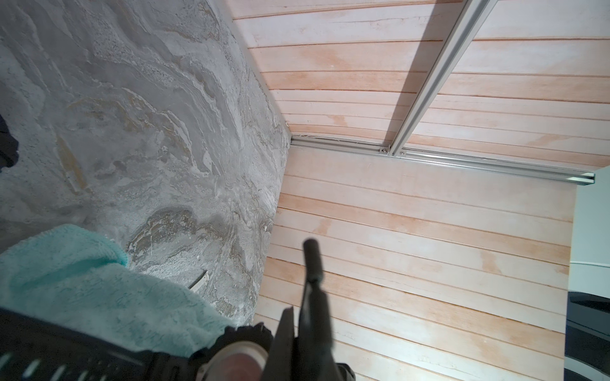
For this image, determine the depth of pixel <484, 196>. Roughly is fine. Estimated at 70 cm.
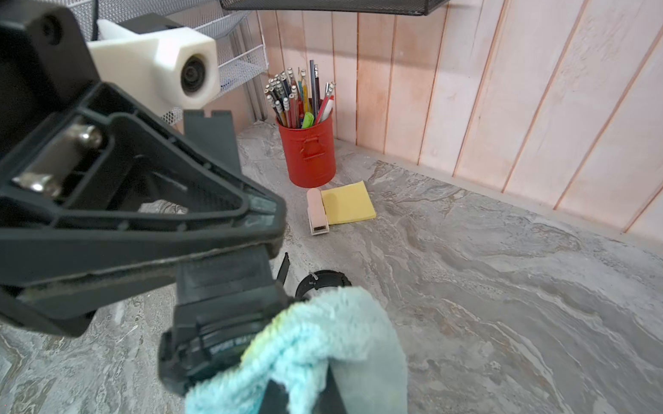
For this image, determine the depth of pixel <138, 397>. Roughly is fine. Estimated at 31 cm.
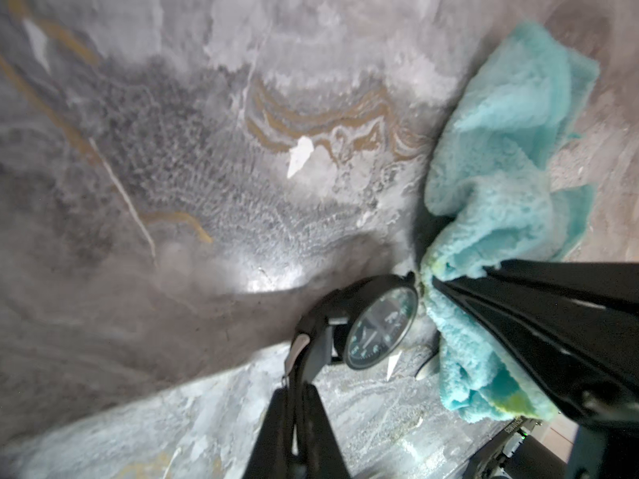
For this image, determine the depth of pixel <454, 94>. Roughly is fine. Estimated at 12 cm.
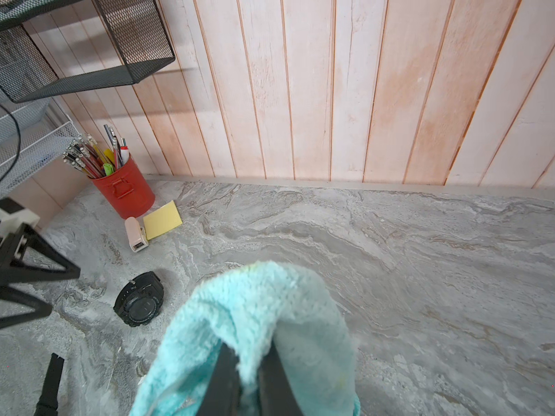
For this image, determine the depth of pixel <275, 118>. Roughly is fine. Estimated at 47 cm.
